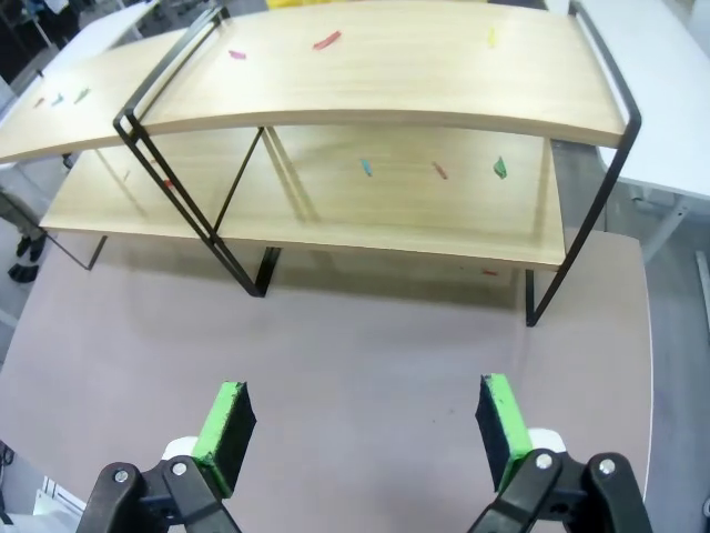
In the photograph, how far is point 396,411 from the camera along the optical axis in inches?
19.29

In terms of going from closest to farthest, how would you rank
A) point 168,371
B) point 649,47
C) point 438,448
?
point 438,448
point 168,371
point 649,47

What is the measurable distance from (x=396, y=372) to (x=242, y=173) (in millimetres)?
331

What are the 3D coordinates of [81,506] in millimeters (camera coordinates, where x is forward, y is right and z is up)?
(597, -573, -485)

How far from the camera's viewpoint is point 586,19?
271mm

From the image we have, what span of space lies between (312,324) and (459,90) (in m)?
0.390

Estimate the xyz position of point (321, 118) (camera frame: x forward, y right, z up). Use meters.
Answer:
(0.274, -0.025, 0.113)

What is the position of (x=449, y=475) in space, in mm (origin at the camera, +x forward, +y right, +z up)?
(442, 115, -246)

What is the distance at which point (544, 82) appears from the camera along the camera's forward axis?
0.254 meters

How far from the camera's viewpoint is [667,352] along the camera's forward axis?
1156mm

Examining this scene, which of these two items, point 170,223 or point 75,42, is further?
point 75,42

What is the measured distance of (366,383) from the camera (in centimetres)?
51.3

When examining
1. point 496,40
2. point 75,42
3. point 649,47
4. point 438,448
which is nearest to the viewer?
point 496,40

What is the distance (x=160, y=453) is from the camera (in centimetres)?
50.4

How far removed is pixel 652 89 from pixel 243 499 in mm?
1116

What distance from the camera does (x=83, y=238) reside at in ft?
2.430

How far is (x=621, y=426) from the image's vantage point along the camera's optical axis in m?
0.422

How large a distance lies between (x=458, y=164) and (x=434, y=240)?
112 millimetres

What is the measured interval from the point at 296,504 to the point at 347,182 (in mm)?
406

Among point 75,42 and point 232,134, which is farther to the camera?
point 75,42

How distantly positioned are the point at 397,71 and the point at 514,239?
0.213 meters

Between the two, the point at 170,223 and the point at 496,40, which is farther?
the point at 170,223

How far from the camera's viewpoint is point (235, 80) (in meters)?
0.309
